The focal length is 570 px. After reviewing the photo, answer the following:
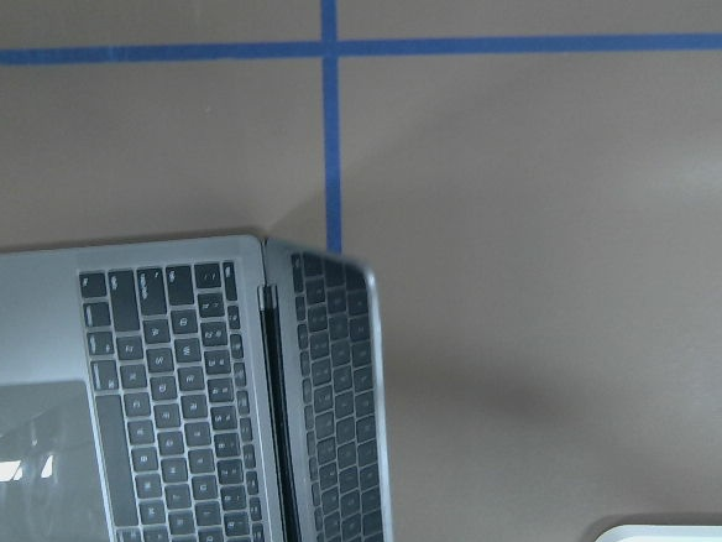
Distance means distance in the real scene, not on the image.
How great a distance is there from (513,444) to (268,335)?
0.602 feet

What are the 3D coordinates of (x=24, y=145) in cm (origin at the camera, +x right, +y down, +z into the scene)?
(-21.7, -8.1, 37.1)

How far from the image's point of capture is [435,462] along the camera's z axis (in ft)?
1.302

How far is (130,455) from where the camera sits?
15.44 inches

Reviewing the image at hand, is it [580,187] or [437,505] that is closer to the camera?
[580,187]

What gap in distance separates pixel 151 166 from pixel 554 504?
1.170ft

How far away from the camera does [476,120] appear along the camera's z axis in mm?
365

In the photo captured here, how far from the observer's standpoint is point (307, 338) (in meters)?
0.385

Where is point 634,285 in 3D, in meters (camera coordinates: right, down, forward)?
(0.181, 0.009, 0.378)

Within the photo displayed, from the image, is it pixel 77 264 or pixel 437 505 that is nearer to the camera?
pixel 77 264

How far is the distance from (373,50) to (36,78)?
21.5 cm

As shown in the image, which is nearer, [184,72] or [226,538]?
[184,72]

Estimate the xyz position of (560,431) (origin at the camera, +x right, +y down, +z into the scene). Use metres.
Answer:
(0.137, 0.110, 0.393)

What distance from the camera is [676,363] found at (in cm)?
38.5

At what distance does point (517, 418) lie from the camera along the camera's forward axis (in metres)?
0.392

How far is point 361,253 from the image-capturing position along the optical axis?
0.378 meters

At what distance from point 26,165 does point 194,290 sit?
0.135 metres

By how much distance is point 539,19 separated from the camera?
0.356m

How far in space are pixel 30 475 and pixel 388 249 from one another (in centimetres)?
29.0

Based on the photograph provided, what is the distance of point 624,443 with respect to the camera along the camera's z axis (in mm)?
393

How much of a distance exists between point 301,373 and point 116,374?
0.122 m
